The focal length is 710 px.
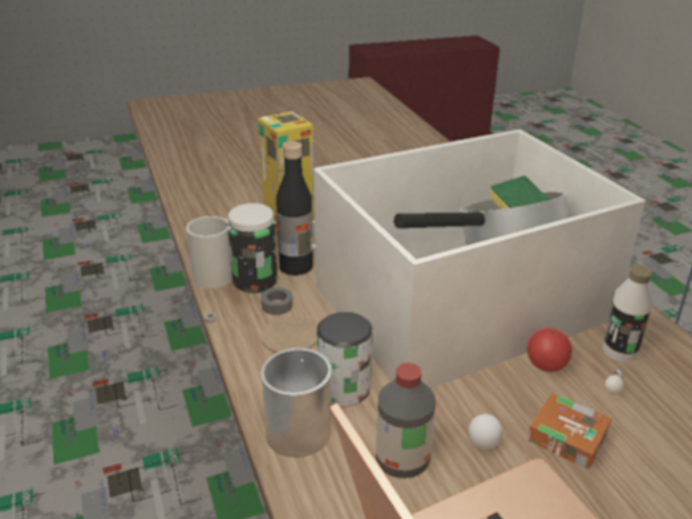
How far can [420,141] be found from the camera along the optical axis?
1.745 meters

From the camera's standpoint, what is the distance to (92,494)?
175.1 centimetres

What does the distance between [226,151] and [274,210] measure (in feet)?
1.229

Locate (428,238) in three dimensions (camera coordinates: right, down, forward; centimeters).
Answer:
(14.8, -3.8, 126.1)

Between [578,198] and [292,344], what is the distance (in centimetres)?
51.5

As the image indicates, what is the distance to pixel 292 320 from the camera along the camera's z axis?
3.693 ft

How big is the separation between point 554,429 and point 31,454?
1.442 metres

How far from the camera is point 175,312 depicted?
7.707 feet

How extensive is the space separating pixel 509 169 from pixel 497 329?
0.383m

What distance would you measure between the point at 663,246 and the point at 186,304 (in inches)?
71.37

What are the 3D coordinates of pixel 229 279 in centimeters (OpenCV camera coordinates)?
(-19.4, 3.2, 121.8)

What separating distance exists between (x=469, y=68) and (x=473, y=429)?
6.358 feet

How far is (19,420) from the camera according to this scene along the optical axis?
195.7 centimetres

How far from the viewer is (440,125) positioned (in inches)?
104.42

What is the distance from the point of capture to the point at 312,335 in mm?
1095

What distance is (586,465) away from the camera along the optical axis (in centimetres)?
87.2

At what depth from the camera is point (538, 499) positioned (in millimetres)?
823

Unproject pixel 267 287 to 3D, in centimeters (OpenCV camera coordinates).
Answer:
(-12.8, 4.5, 119.0)
